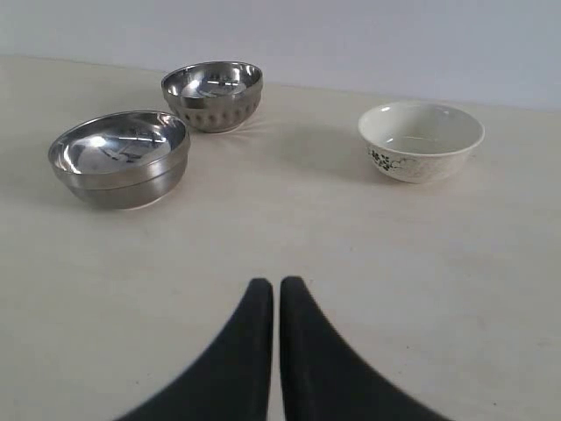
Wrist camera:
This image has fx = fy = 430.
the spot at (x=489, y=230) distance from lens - 0.399 m
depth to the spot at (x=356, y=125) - 0.590 m
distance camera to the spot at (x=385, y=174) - 0.485 m
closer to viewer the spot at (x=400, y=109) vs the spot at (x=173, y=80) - the spot at (x=400, y=109)
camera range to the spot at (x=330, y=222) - 0.422 m
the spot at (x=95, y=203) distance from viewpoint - 0.426 m
